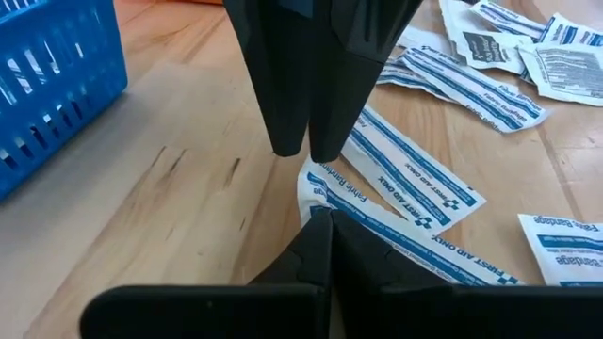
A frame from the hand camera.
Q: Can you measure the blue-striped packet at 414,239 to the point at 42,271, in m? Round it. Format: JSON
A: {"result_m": 0.13}
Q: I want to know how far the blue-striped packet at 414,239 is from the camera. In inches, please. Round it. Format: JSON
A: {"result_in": 4}
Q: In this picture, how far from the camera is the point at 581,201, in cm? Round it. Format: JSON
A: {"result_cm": 12}
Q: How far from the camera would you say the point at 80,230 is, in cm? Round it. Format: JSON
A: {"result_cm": 11}
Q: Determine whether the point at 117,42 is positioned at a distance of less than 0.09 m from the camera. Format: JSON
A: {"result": false}
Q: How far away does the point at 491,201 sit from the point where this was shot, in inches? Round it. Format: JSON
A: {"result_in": 5}
